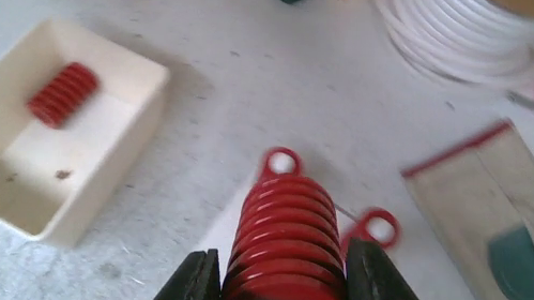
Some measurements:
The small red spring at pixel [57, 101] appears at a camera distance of 33.1 centimeters.
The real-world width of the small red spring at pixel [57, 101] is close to 2.9 centimeters.
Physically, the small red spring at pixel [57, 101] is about 5.6 centimeters in length.
